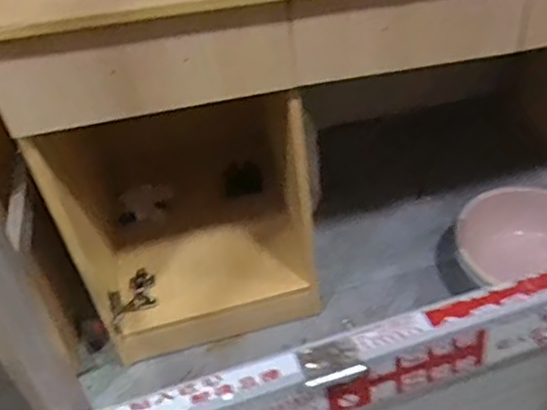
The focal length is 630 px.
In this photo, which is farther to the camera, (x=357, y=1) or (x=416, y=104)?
(x=416, y=104)

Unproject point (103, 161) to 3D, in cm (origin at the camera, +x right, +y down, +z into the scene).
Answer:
(-34.2, -9.0, 137.4)

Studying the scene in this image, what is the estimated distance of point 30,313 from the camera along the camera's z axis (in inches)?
49.98

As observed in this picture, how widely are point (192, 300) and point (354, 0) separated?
0.681 metres

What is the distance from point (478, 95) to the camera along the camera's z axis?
154.8cm

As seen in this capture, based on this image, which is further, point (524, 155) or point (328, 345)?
point (524, 155)

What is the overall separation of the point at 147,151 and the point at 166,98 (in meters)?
0.490

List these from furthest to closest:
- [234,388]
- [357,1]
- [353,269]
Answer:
[353,269] > [357,1] > [234,388]

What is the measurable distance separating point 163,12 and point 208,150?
59.9 cm

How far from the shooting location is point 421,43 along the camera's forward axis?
93.2cm

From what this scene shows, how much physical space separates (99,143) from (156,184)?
0.153 meters

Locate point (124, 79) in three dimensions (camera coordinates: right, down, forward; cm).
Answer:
(-19.9, -17.3, 90.9)

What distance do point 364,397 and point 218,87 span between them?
560 mm

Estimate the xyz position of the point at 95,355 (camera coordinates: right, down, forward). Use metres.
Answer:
(-0.339, 0.294, 1.319)

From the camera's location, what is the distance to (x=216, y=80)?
936mm

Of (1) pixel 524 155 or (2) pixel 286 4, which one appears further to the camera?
(1) pixel 524 155

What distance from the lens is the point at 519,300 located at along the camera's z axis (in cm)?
51.1

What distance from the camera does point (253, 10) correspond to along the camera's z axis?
88.4cm

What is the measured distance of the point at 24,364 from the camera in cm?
128.0

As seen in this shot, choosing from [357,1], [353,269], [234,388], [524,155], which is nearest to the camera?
[234,388]

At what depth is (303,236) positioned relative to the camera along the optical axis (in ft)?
4.163

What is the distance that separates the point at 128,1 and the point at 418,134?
1.025 metres

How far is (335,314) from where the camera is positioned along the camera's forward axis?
135.7 centimetres
